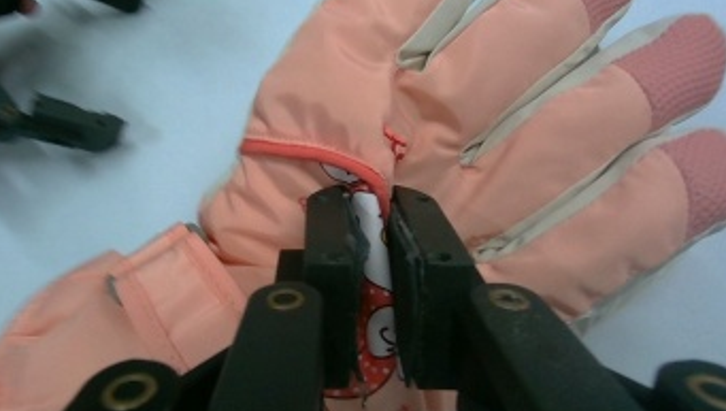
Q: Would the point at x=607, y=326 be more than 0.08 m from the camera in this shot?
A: Yes
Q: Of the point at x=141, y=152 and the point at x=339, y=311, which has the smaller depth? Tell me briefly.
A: The point at x=339, y=311 is closer.
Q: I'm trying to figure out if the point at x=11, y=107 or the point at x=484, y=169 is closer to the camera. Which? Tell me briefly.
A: That's the point at x=484, y=169.
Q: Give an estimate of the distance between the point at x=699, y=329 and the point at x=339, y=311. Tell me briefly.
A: Close to 0.160 m.
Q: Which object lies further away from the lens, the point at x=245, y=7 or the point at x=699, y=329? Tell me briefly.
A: The point at x=245, y=7 is further.
